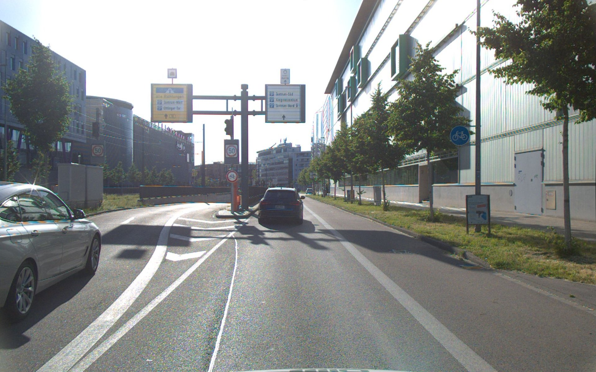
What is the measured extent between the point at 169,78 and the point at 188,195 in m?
29.8

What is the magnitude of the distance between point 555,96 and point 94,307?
947 centimetres

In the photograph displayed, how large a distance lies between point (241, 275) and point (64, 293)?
2830 millimetres

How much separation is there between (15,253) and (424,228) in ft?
45.2

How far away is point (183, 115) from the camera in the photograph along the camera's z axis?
103 ft

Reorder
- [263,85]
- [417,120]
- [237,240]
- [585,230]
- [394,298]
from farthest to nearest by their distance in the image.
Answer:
[263,85]
[417,120]
[585,230]
[237,240]
[394,298]

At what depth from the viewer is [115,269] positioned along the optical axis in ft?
29.1

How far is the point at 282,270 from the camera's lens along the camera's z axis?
30.5 feet

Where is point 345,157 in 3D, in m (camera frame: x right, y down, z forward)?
(3.46, -1.94, 40.87)

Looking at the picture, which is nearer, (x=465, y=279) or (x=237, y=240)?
(x=465, y=279)

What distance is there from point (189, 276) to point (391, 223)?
12.9 meters

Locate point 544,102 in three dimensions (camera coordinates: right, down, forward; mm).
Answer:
(5389, -1723, 11197)

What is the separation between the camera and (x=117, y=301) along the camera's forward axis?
21.3 feet

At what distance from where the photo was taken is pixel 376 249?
41.4 feet

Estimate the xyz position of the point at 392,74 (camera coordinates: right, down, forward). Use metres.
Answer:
(8.64, -9.97, 48.45)

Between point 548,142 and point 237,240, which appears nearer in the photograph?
point 237,240

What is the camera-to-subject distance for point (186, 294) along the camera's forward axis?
694 cm

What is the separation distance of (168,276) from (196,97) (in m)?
24.9

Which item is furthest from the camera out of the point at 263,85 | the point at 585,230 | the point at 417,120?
the point at 263,85

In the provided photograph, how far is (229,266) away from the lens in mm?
9525

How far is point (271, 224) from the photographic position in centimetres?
1939

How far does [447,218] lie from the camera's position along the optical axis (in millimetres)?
21399

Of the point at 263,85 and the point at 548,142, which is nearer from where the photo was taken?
the point at 548,142
